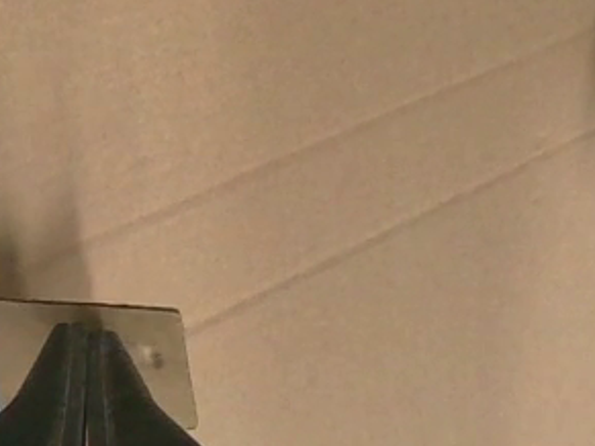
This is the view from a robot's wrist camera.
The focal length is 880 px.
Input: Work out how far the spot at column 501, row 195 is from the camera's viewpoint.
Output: Approximately 237 mm
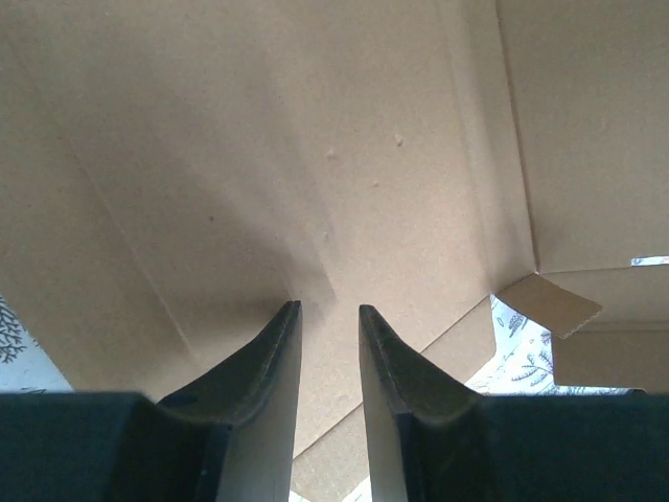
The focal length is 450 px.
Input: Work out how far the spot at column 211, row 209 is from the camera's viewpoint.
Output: Approximately 134 mm
